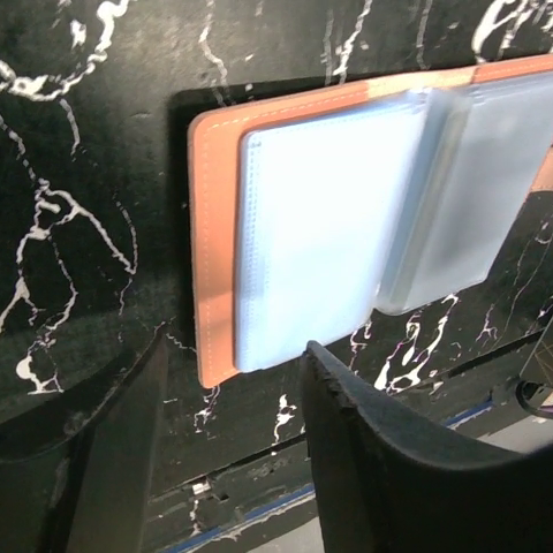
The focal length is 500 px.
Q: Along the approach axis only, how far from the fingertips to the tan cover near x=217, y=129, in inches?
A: 1.1
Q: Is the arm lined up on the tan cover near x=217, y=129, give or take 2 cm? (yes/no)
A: No.
